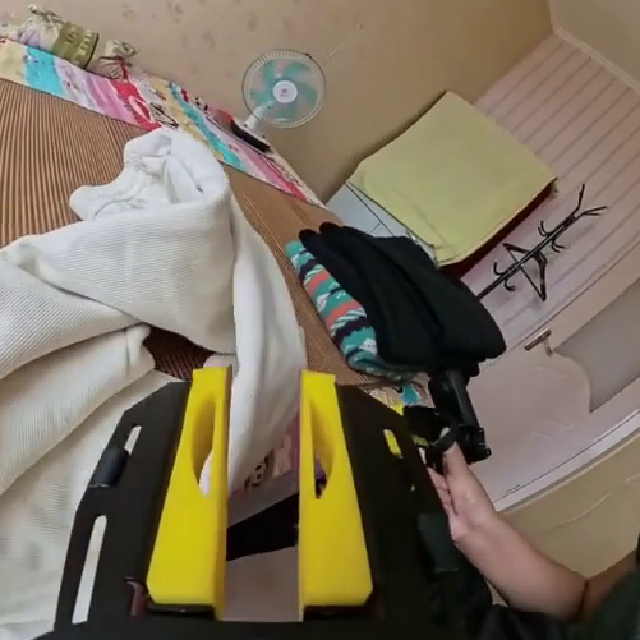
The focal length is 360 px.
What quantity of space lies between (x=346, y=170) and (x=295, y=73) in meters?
1.012

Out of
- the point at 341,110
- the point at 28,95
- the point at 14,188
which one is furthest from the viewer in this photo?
the point at 341,110

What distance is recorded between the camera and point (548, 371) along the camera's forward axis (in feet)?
6.475

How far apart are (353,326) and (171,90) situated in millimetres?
1371

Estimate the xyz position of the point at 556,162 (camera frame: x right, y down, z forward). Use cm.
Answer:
(155.5, -106.4, 201.4)

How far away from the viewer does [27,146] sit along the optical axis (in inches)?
15.62

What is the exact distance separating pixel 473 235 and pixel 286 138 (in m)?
1.165

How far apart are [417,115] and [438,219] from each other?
2.545ft

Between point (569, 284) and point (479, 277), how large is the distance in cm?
57.4

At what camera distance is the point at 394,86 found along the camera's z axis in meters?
1.929

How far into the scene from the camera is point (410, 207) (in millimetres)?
2133

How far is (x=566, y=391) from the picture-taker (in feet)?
6.301

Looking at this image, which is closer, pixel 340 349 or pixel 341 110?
pixel 340 349

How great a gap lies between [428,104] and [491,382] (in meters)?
1.818

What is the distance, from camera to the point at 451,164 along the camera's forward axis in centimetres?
207.4

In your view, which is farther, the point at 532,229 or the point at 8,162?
the point at 532,229

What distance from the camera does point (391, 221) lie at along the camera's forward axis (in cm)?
216.5

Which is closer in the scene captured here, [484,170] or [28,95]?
[28,95]

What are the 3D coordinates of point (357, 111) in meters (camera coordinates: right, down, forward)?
(0.246, -1.229, 1.973)

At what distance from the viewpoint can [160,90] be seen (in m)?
1.183

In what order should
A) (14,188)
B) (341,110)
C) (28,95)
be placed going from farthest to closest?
(341,110) > (28,95) > (14,188)

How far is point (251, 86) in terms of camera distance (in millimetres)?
1380

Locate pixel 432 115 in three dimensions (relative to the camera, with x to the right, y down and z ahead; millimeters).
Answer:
(755, -1338, 2142)
